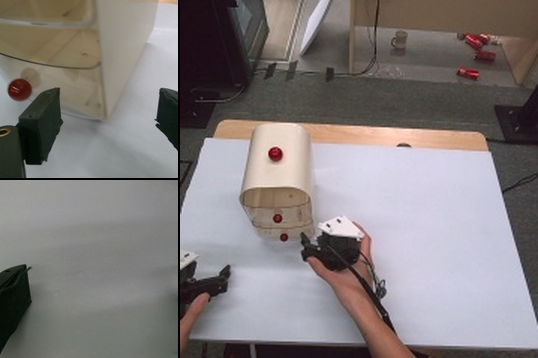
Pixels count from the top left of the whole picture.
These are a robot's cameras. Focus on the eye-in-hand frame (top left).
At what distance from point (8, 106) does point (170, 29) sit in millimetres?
253

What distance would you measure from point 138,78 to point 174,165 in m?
0.098

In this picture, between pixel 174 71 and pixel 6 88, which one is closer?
pixel 174 71

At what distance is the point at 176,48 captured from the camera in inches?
8.38

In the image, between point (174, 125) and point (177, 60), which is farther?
point (177, 60)

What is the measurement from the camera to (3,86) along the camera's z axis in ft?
0.704

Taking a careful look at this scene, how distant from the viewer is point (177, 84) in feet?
0.573

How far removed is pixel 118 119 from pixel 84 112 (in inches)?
1.39

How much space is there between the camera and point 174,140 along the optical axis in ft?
0.267

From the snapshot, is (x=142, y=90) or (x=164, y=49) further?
(x=164, y=49)

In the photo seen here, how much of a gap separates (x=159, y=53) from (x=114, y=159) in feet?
0.492

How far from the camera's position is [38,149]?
2.60 inches

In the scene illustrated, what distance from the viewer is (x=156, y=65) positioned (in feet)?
0.651

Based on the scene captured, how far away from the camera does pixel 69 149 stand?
147mm

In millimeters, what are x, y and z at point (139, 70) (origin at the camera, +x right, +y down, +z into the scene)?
(63, -23, 198)

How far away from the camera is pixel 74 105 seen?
0.172 metres

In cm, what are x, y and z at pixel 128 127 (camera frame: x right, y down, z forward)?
(3.7, 3.6, 15.1)
